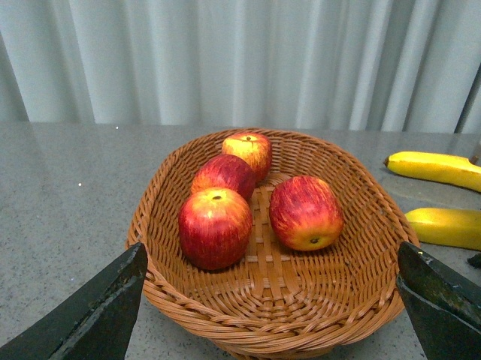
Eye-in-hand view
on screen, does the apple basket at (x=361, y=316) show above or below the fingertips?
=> below
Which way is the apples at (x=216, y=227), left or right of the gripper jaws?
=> left
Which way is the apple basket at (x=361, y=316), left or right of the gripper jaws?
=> right
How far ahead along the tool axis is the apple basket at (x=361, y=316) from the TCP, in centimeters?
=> about 3.5 centimeters
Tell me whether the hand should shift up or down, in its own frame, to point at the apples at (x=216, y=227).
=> down
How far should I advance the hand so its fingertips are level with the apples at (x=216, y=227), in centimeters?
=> about 12.1 centimeters
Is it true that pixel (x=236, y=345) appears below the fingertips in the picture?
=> yes
